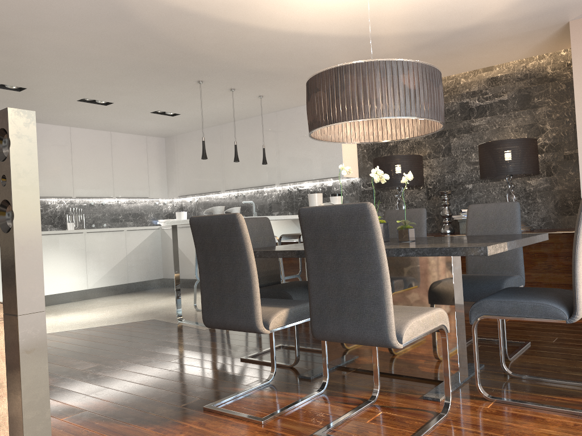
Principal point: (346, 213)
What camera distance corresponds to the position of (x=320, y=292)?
6.74 feet

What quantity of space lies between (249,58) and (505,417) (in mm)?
3860

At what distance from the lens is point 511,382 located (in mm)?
2617

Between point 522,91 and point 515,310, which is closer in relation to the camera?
point 515,310

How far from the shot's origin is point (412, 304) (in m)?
2.76

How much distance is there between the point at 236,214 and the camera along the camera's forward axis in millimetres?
2260

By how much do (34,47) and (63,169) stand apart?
3355 millimetres

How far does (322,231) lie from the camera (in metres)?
2.00

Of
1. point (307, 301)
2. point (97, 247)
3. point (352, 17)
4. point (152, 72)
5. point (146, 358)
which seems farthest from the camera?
point (97, 247)

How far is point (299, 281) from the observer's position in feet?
11.5

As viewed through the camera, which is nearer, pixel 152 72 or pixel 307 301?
pixel 307 301

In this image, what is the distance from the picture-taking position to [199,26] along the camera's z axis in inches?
156

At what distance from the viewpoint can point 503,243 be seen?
222 cm

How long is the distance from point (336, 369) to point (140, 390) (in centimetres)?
113

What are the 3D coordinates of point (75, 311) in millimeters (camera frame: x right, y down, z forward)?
(-3239, 1187, 5992)

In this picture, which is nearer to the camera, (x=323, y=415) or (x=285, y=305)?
(x=323, y=415)

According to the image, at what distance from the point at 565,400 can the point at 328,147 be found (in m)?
4.73

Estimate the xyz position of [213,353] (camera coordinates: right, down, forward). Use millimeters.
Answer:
(-950, 1014, 3593)

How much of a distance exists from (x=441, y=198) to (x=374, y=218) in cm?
394

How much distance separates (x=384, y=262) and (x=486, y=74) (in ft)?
14.6

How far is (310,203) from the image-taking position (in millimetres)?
6447

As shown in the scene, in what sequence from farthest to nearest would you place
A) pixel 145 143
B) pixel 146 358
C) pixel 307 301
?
pixel 145 143, pixel 146 358, pixel 307 301

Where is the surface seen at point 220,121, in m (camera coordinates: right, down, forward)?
(-1.87, -1.37, 7.46)
